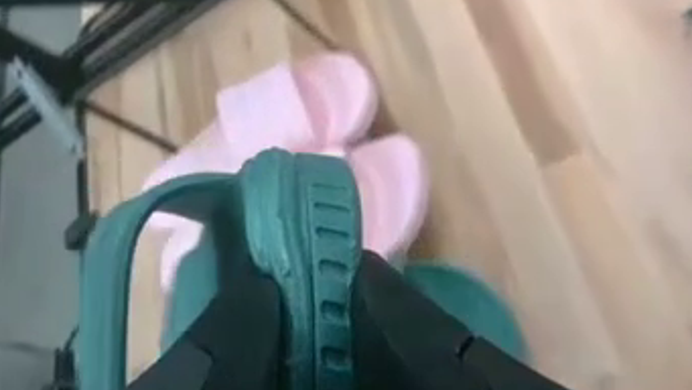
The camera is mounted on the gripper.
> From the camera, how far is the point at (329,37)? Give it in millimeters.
665 mm.
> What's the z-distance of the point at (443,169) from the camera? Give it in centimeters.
55.7 cm.
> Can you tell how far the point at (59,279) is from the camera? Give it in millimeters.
2049 mm.
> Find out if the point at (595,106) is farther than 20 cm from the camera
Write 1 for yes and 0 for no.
1
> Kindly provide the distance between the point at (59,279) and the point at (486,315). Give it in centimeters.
191.9 cm.
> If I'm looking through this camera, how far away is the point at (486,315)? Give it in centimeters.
43.6 cm.
